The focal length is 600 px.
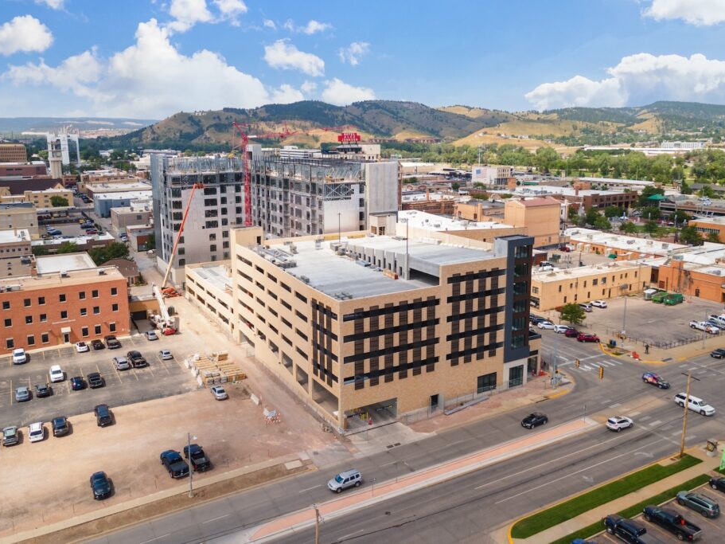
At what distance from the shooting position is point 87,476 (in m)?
53.6

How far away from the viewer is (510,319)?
7125 cm

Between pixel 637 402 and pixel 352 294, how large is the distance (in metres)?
35.3

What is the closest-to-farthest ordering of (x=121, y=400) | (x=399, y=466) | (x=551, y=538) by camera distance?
(x=551, y=538)
(x=399, y=466)
(x=121, y=400)

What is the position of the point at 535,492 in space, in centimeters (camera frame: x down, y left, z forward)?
(1885, -1481, 5162)

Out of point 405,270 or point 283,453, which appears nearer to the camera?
point 283,453

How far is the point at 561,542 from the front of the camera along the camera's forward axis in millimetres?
45217

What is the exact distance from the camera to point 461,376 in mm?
67867

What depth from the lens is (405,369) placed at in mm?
63385

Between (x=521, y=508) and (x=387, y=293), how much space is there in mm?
23903

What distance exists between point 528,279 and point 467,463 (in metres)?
25.2

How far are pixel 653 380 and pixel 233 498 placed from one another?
51805 mm

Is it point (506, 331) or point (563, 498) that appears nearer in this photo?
point (563, 498)

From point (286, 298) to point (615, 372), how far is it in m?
43.4

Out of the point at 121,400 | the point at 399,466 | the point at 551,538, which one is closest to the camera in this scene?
the point at 551,538

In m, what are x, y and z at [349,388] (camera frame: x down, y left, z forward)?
(11.64, 1.28, 60.05)

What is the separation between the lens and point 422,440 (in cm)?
6026

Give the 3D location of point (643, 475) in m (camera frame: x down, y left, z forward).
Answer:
(18.26, -25.14, 54.31)

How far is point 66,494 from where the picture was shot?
50.8 m

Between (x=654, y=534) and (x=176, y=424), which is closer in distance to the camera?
(x=654, y=534)

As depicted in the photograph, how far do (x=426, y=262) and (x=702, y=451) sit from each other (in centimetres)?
3277

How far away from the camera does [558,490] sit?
52.1m

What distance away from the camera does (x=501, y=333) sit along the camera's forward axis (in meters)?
70.5
